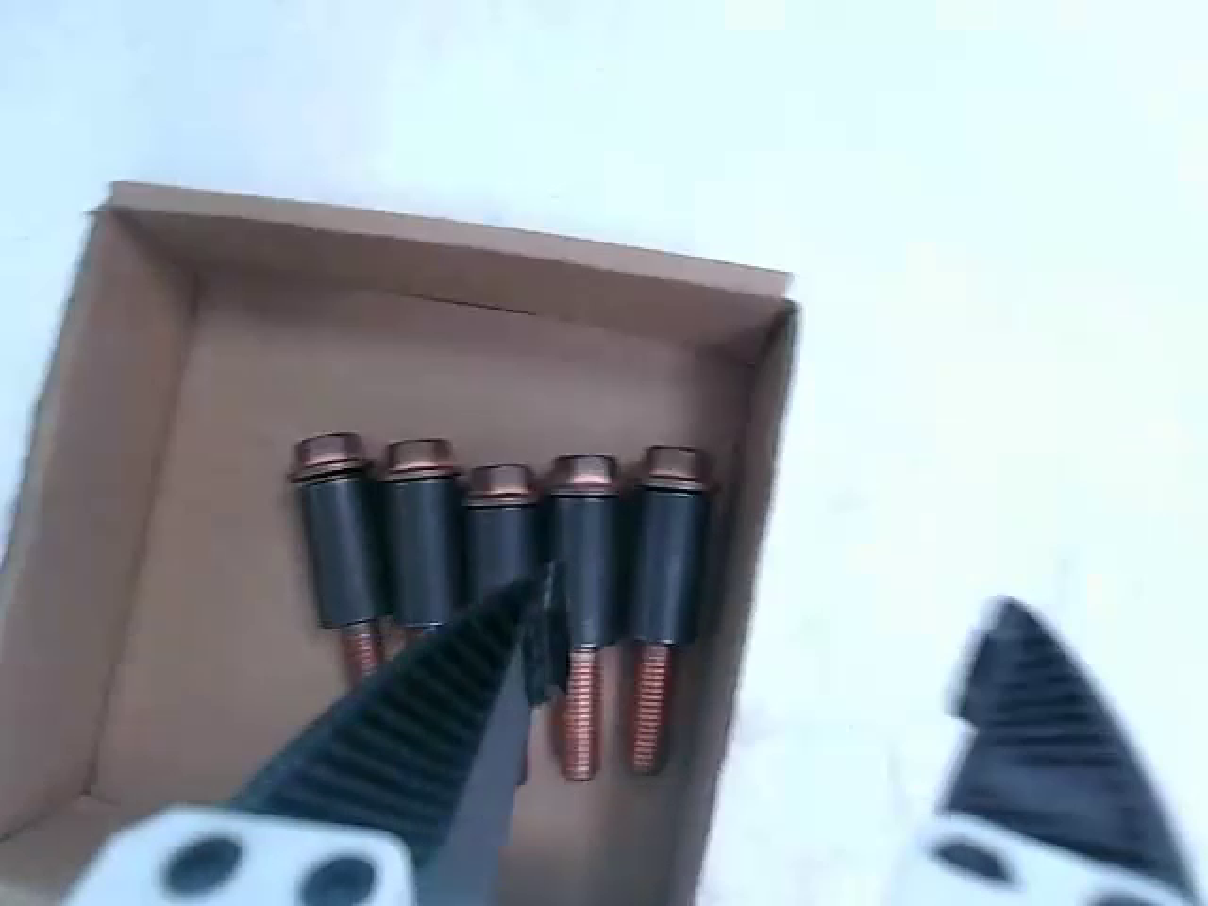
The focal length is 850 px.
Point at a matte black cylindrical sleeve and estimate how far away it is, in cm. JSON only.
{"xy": [672, 518], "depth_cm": 19.2}
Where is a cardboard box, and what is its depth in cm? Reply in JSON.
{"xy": [236, 329], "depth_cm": 21.4}
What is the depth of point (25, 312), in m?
0.22
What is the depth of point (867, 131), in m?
0.21
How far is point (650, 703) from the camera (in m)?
0.20
